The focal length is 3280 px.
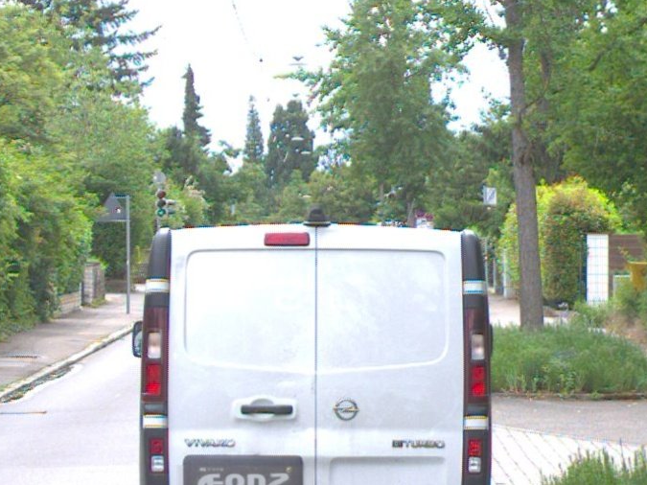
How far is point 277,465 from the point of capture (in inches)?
641

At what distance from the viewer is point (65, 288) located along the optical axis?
71.2 metres

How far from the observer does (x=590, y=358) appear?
39.1m

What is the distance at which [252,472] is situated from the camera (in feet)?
53.6

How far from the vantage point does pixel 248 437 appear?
16350mm

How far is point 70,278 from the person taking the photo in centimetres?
7123

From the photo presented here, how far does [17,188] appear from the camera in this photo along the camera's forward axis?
5462 centimetres

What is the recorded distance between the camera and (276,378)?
53.7 feet

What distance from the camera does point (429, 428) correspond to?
16352mm
